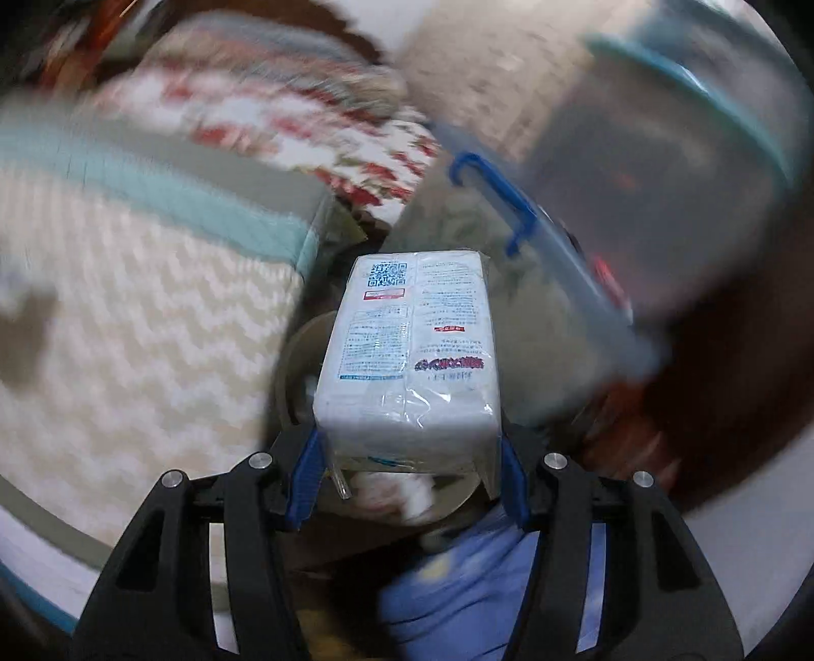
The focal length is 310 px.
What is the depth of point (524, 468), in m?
0.07
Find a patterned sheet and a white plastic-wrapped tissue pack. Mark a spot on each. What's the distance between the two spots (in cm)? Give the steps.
Patterned sheet: at (272, 122), depth ≈ 67.6 cm
White plastic-wrapped tissue pack: at (408, 395), depth ≈ 9.9 cm
Offset in the image plane ≈ 69.6 cm
Depth offset = 67.6 - 9.9 = 57.7 cm
Distance = √(offset in the image plane² + depth offset²) = √(69.6² + 57.7²) = 90.4 cm
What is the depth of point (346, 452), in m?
0.10
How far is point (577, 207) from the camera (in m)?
0.35
